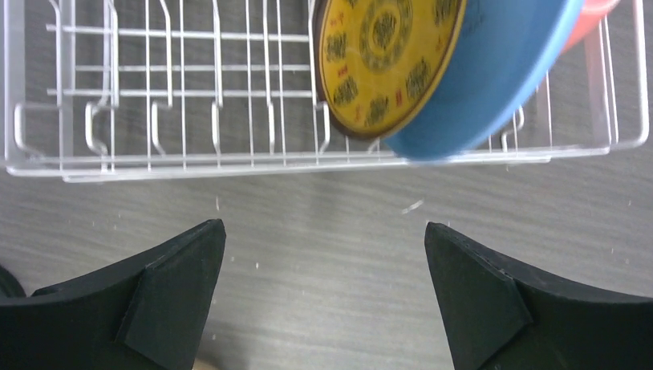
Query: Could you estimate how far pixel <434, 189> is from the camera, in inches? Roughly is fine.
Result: I'd estimate 14 inches.
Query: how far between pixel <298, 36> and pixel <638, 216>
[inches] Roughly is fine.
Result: It's about 16 inches.
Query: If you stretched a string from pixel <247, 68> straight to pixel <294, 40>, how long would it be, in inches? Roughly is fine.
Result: Estimated: 2 inches.
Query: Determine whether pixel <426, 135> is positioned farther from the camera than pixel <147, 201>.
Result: No.
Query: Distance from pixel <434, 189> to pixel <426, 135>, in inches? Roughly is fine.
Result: 6 inches
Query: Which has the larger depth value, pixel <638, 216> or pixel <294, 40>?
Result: That would be pixel <638, 216>.
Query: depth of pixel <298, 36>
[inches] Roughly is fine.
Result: Around 13 inches.
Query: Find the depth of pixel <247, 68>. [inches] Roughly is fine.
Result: Its depth is about 12 inches.
